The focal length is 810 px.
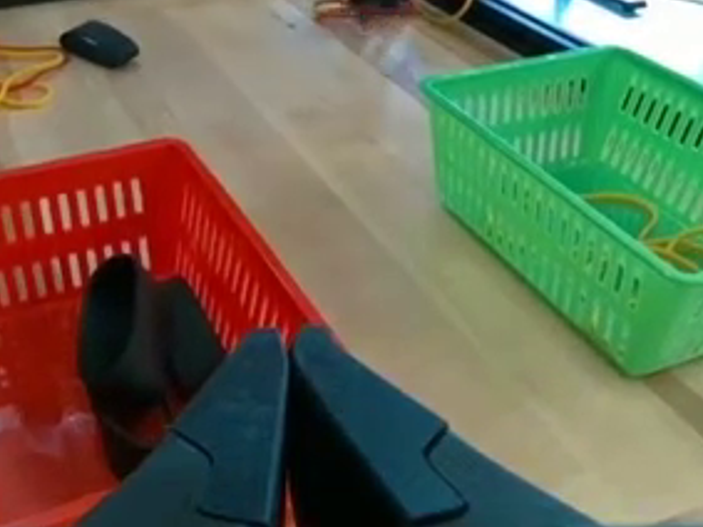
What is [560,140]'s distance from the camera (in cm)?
40.5

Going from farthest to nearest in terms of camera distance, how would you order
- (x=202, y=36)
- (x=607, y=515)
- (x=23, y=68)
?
(x=202, y=36)
(x=23, y=68)
(x=607, y=515)

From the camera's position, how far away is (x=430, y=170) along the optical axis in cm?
40.9

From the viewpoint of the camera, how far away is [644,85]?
38.8 cm

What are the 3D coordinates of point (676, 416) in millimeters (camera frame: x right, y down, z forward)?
(106, 50, 292)

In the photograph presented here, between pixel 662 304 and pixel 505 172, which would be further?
pixel 505 172

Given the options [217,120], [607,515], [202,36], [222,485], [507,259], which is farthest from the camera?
[202,36]

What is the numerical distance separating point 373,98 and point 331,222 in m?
0.130

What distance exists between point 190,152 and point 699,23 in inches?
122.80

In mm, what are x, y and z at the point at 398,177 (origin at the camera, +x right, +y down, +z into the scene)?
(21, -42, 402)

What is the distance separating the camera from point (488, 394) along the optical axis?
11.45 inches

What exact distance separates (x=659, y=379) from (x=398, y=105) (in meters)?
0.221

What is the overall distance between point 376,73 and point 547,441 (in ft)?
0.934

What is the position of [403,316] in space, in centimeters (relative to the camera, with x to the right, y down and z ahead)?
(1.8, 2.0, 31.9)

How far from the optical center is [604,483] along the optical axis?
0.266m

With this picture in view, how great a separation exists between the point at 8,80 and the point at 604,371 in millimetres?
358

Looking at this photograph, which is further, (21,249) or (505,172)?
(505,172)

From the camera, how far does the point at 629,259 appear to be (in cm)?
27.5

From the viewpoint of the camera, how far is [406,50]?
529 mm

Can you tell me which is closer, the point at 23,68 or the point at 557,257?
the point at 557,257

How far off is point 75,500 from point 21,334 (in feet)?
0.259

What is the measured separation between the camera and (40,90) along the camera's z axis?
452 millimetres

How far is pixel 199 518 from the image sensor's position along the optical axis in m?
0.059
